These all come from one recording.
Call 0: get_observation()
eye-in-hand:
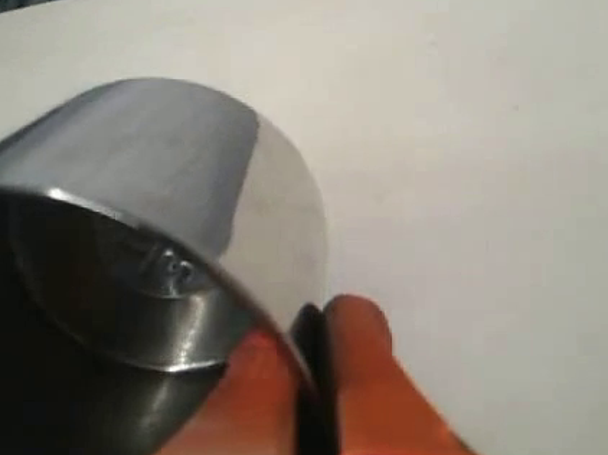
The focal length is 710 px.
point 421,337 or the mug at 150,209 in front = The mug at 150,209.
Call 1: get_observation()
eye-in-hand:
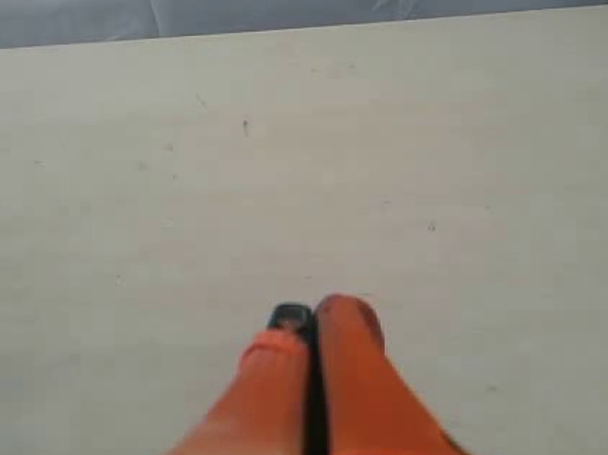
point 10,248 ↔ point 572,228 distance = 33 cm.
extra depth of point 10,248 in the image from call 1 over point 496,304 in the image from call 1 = 8 cm.
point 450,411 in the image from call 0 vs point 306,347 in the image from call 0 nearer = Point 306,347 in the image from call 0.
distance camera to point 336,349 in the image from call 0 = 10 cm.
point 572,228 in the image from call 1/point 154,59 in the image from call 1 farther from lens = Point 154,59 in the image from call 1.
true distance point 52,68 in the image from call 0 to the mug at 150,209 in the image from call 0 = 51 cm.
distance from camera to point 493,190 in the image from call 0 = 31 cm.
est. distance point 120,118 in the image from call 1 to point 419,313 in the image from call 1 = 31 cm.
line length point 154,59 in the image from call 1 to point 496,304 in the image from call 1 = 41 cm.
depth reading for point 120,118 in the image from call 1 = 56 cm.
